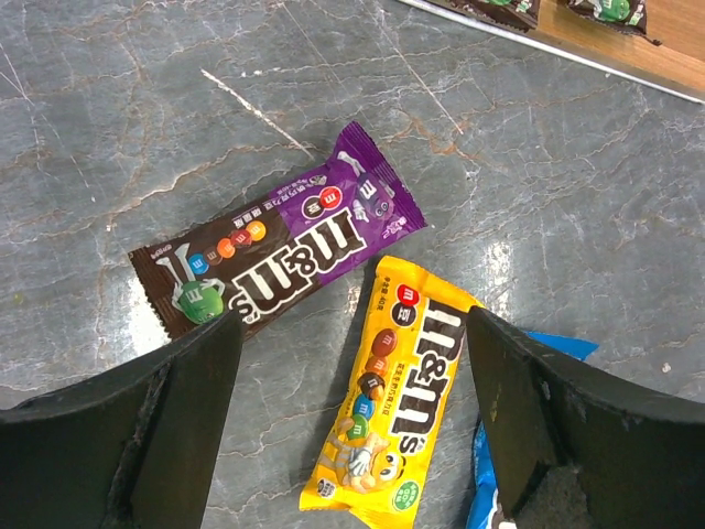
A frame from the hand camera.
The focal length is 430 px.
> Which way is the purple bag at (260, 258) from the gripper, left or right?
Left
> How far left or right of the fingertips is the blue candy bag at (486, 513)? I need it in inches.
2.8 inches right
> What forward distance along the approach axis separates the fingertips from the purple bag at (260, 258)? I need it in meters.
0.048 meters
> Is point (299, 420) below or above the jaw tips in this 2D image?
Below
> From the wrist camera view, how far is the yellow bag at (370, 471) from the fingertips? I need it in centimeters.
9.9 centimeters
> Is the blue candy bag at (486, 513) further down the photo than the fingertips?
Yes
